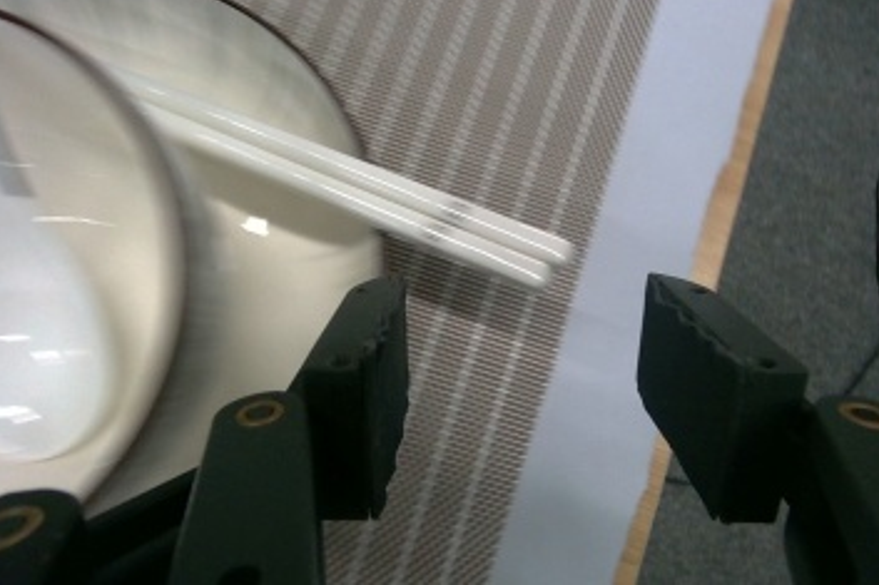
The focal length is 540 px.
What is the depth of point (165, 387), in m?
0.154
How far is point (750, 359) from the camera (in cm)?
7.2
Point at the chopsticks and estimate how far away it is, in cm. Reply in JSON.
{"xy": [362, 190], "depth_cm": 13.8}
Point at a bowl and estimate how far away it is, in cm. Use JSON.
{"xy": [61, 265], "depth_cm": 15.3}
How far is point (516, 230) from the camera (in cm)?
13.4
